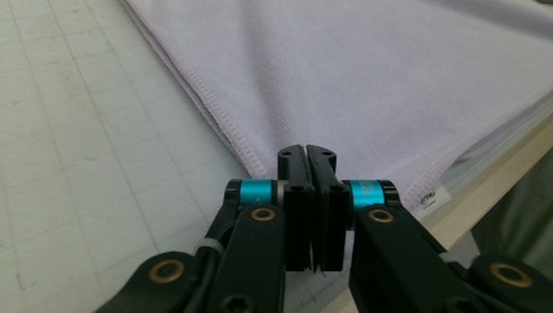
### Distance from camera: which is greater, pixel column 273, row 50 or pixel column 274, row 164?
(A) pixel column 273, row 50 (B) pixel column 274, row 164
(A)

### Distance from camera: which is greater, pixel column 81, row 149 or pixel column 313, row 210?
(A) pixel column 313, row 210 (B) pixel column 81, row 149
(B)

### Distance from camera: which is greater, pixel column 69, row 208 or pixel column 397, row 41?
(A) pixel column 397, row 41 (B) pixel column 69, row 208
(A)

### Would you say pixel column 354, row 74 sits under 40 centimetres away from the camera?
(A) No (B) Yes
(B)

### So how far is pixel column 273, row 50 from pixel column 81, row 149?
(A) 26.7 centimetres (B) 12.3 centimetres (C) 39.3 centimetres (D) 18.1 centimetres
(B)

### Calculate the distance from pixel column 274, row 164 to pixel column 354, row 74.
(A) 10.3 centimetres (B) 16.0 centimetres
(A)

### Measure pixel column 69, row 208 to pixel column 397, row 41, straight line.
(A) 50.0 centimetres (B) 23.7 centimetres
(B)

